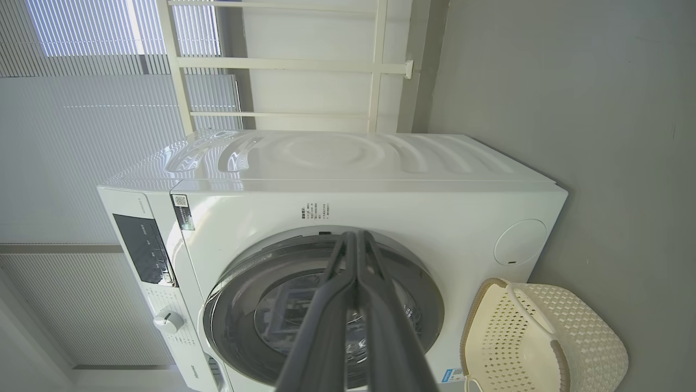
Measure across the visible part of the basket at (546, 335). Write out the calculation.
Real size ≈ 25.9 cm
Opposite edges: (463, 335), (616, 335)
Apparent size = 616 - 463 = 153 px
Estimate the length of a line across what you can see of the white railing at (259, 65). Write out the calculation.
Real size ≈ 84.9 cm
Opposite edges: (170, 67), (412, 64)
Apparent size = sqrt((412 - 170)^2 + (67 - 64)^2) = 242 px
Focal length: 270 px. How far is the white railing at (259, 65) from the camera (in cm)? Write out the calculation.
Distance from the camera = focal length * real size / apparent size = 270 * 84.9 / 242 = 94.7 cm
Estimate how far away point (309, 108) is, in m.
1.058
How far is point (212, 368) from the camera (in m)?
0.589
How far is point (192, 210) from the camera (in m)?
0.403
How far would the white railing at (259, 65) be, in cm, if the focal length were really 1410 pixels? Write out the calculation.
Distance from the camera = focal length * real size / apparent size = 1410 * 84.9 / 242 = 494.7 cm
